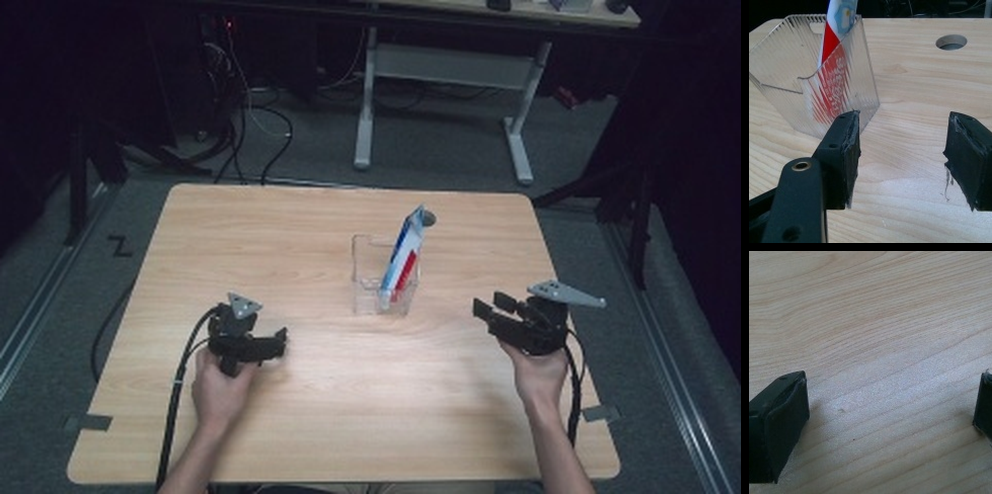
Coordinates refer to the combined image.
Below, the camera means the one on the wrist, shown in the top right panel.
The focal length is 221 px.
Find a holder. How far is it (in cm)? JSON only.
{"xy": [787, 71], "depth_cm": 27.4}
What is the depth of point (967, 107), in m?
0.260
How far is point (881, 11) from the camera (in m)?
1.579
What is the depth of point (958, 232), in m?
0.176
